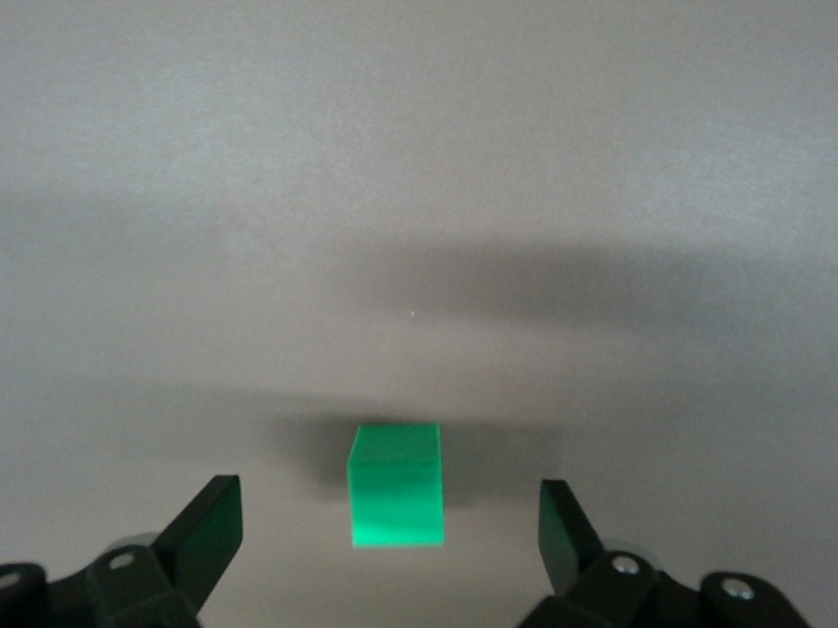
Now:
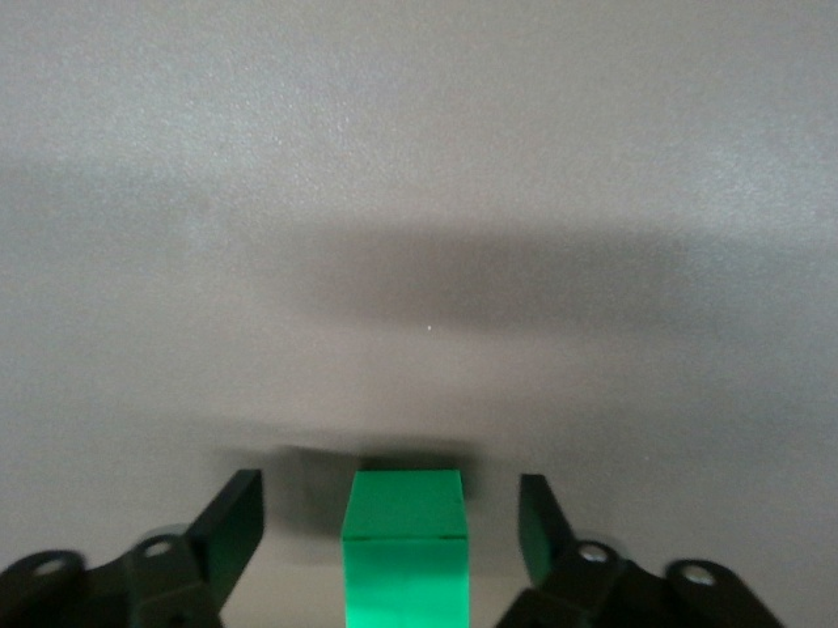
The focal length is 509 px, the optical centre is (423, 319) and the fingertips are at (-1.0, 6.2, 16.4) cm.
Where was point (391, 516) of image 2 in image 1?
[385, 454]
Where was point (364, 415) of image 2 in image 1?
[365, 384]
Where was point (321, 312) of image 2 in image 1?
[331, 304]
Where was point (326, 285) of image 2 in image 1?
[336, 283]
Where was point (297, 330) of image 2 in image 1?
[313, 318]
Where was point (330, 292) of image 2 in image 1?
[339, 288]
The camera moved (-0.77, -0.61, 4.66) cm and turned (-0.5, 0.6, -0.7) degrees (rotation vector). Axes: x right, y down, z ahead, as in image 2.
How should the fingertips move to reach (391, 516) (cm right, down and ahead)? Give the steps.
Same point in image 1: (385, 454)
Lens distortion: small
Corrected for the turn = (385, 454) rotated by (0.5, -0.6, 0.7) degrees = (378, 449)
Disparity in y = 449 − 516 = -67 px
Pixels from centre = 449 − 319 = 130 px
Depth = (focal length × move down − pixels from centre × move ahead) / disparity = (509 × (-0.61) − 130 × 4.66) / (-67) = (-310.49 − 605.8) / (-67) = -916.29 / (-67) = 13.7 cm
Right of the camera = (x − centre x) × depth / focal length = (391 − 423) × 13.7 / 509 = -0.9 cm
Down from the camera = (y − centre y) × depth / focal length = (516 − 319) × 13.7 / 509 = 5.3 cm
From the fingertips = (right, down, depth) − fingertips = (-0.9, 5.3, 13.7) − (-1.0, 6.2, 16.4) = (0.1, -0.9, -2.7) cm
Between the fingers? maybe
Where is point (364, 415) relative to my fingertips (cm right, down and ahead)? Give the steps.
Same point in image 1: (365, 384)
Lens distortion: small
Corrected for the turn = (365, 384) rotated by (0.5, -0.6, 0.7) degrees = (359, 379)
Disparity in y = 379 − 415 = -36 px
Pixels from centre = 379 − 319 = 60 px
Depth = (focal length × move down − pixels from centre × move ahead) / disparity = (509 × (-0.61) − 60 × 4.66) / (-36) = (-310.49 − 279.6) / (-36) = -590.09 / (-36) = 16.4 cm
Right of the camera = (x − centre x) × depth / focal length = (364 − 423) × 16.4 / 509 = -1.9 cm
Down from the camera = (y − centre y) × depth / focal length = (415 − 319) × 16.4 / 509 = 3.1 cm
From the fingertips = (right, down, depth) − fingertips = (-1.9, 3.1, 16.4) − (-1.0, 6.2, 16.4) = (-0.9, -3.1, 0.0) cm
Between the fingers? no
